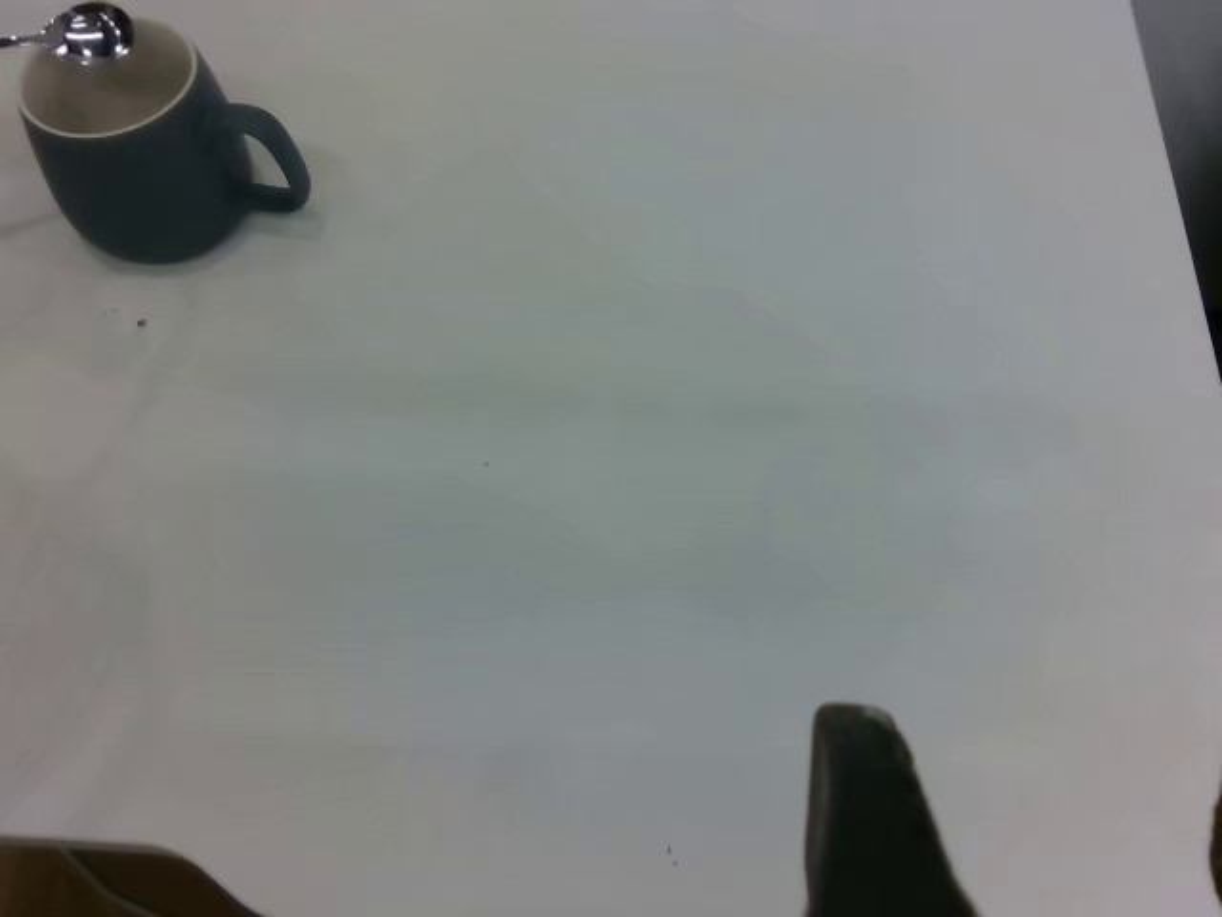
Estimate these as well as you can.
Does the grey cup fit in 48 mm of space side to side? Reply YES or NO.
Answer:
NO
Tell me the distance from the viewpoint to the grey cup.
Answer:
approximately 520 mm
